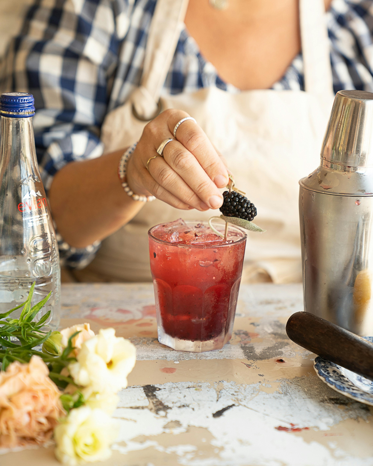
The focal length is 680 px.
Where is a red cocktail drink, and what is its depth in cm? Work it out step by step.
Location: (195, 283)
Endpoints: (194, 222), (196, 350)
Apparent size = √((196 − 194)² + (350 − 222)²) = 128 px
Real size ≈ 10.6 cm
Distance from the camera = focal length × real size ÷ apparent size = 680 × 10.6 ÷ 128 = 56.3 cm
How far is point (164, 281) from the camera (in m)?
0.565
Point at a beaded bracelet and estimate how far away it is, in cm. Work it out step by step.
Location: (124, 177)
Endpoints: (122, 154), (138, 200)
Apparent size = √((138 − 122)² + (200 − 154)²) = 49 px
Real size ≈ 4.8 cm
Distance from the camera = focal length × real size ÷ apparent size = 680 × 4.8 ÷ 49 = 66.6 cm
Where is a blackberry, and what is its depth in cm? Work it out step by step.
Location: (238, 206)
Endpoints: (223, 196), (255, 215)
Apparent size = √((255 − 223)² + (215 − 196)²) = 37 px
Real size ≈ 3.0 cm
Distance from the camera = focal length × real size ÷ apparent size = 680 × 3.0 ÷ 37 = 55.1 cm
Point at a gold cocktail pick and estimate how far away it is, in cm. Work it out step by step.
Location: (229, 190)
Endpoints: (225, 240), (232, 175)
Apparent size = √((232 − 225)² + (240 − 175)²) = 65 px
Real size ≈ 5.6 cm
Distance from the camera = focal length × real size ÷ apparent size = 680 × 5.6 ÷ 65 = 58.6 cm
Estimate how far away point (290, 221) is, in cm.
88.0
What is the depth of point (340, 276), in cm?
55.3
